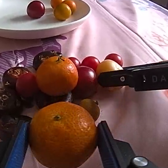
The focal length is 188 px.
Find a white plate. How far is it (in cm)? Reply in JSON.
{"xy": [4, 21], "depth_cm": 39.2}
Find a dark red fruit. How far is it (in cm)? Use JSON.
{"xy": [35, 8], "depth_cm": 39.0}
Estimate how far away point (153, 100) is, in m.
0.231
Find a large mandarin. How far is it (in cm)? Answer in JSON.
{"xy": [62, 135], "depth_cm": 10.6}
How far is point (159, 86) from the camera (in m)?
0.146
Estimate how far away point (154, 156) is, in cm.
16.8
